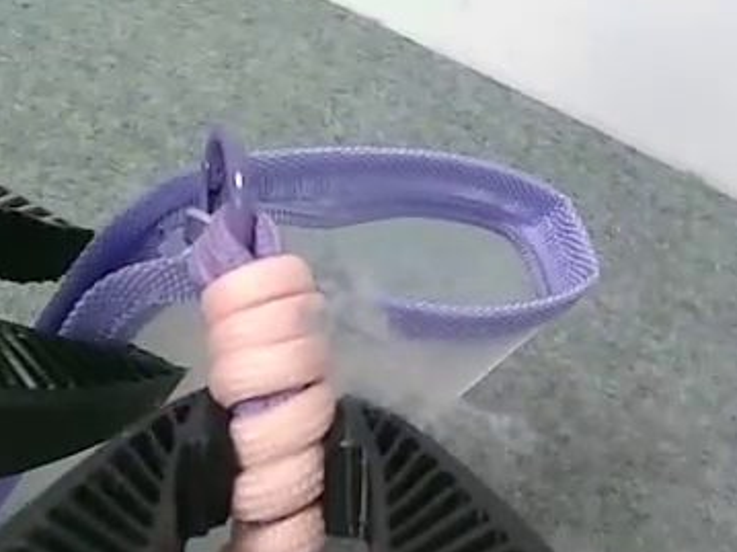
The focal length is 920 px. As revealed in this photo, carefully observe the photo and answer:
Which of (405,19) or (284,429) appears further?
(405,19)

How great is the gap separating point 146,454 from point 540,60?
479mm

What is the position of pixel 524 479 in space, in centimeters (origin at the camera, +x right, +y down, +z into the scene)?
(6.7, 8.8, 40.5)

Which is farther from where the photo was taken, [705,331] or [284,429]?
[705,331]

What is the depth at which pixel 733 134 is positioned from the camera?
52.4cm

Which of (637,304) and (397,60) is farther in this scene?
(397,60)

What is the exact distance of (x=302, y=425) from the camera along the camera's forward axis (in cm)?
12.3

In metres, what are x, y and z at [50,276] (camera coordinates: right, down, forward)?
(-0.066, 0.000, 0.189)

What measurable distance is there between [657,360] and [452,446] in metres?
0.12

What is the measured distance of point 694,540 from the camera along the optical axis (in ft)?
1.32

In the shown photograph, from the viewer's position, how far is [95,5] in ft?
1.80

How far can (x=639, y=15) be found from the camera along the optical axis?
0.50 metres

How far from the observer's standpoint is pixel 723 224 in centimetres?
52.6

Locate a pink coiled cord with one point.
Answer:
(267, 368)

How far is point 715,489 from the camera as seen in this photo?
1.376ft

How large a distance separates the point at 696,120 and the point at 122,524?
0.49 metres

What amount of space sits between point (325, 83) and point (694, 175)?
0.735ft

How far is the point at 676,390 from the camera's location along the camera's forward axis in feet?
1.47
